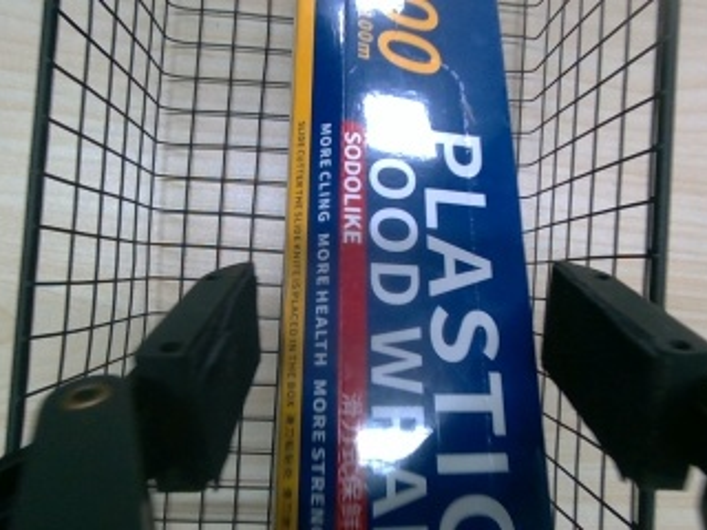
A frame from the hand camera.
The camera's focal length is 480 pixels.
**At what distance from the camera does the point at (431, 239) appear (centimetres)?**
Approx. 9.5 centimetres

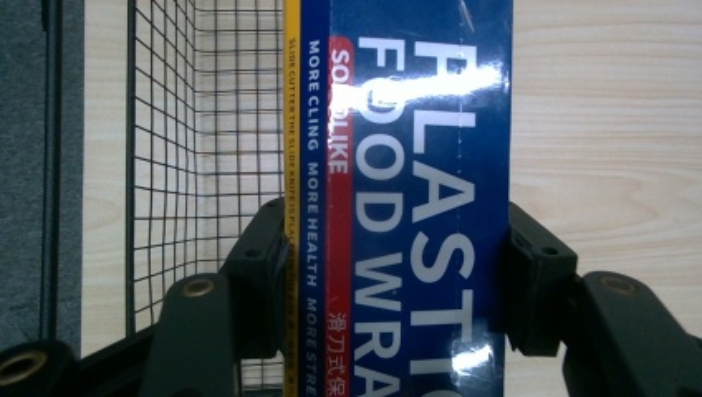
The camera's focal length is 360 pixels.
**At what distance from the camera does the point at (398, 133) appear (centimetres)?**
Approx. 7.7 centimetres

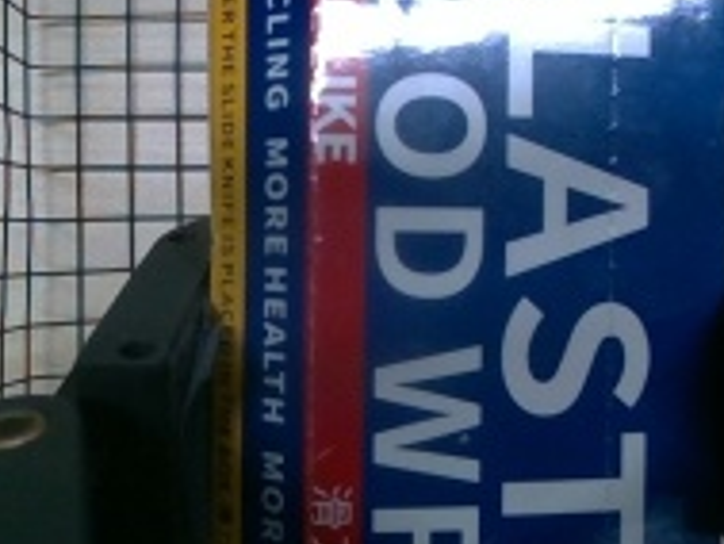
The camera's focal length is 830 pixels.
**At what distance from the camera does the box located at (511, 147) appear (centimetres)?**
Approx. 7.6 centimetres

